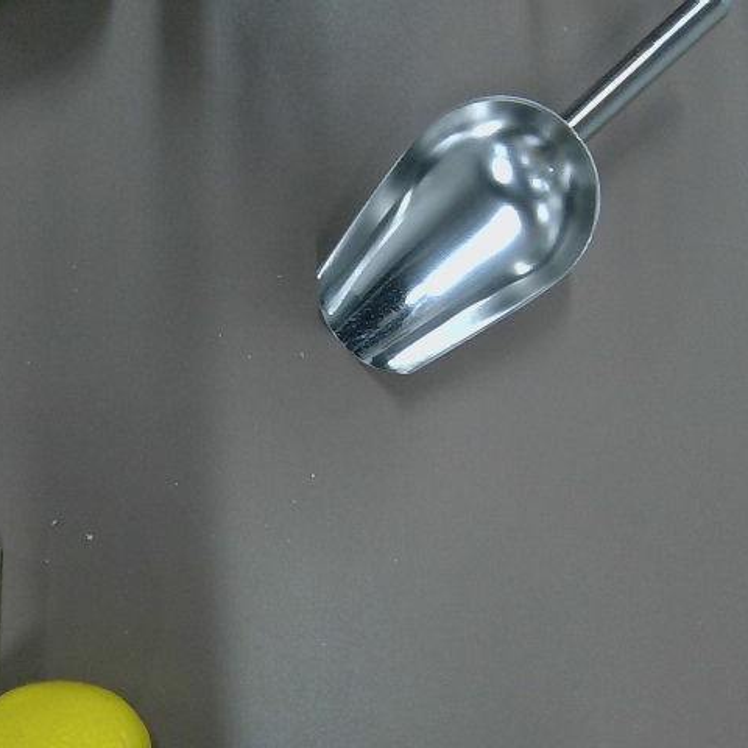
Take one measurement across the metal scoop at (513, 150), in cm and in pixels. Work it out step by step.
Real span ≈ 8.6 cm
Endpoints: (463, 105), (595, 226)
Apparent span = sqrt((595 - 463)^2 + (226 - 105)^2) = 179 px
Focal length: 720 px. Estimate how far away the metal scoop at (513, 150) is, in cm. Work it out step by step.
Distance from the camera = focal length * real span / apparent span = 720 * 8.6 / 179 = 34.6 cm
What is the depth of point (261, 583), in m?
0.37
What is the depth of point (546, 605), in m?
0.38
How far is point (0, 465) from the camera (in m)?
0.37
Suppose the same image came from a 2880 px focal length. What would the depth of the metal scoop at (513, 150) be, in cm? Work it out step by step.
Distance from the camera = focal length * real span / apparent span = 2880 * 8.6 / 179 = 138.4 cm
